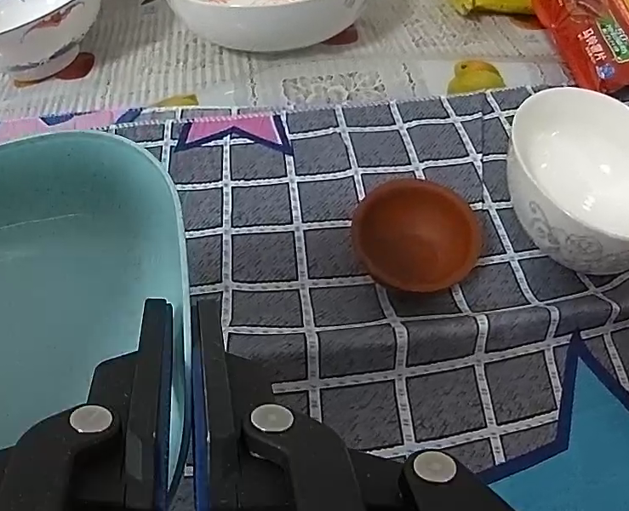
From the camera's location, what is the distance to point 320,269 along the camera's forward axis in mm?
299

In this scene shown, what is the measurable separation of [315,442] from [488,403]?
0.659 ft

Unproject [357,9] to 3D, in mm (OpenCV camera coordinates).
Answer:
(42, -193, 390)

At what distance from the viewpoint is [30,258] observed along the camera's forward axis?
157 mm

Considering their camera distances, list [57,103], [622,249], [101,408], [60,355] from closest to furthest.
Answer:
1. [101,408]
2. [60,355]
3. [622,249]
4. [57,103]

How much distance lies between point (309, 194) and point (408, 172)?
68 millimetres

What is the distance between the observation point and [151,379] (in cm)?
8.7

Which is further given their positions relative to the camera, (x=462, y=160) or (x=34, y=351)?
(x=462, y=160)

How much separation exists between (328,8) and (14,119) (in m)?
0.278

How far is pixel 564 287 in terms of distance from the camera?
0.289m

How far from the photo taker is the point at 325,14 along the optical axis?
1.210ft

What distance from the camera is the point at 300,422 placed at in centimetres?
8.1

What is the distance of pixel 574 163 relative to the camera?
312 millimetres

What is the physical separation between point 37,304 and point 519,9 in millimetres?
495

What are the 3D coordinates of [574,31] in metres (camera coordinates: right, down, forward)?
(0.228, -0.171, 0.373)

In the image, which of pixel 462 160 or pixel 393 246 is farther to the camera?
pixel 462 160

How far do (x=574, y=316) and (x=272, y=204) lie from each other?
0.634ft

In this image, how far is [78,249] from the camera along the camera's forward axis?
6.14 inches

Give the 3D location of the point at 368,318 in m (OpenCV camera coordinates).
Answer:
(0.029, 0.033, 0.274)

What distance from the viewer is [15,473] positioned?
5.9 centimetres

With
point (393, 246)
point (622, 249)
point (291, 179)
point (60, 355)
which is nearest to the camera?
point (60, 355)

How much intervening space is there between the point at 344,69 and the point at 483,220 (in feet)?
0.553

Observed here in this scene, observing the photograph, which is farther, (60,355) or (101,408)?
(60,355)
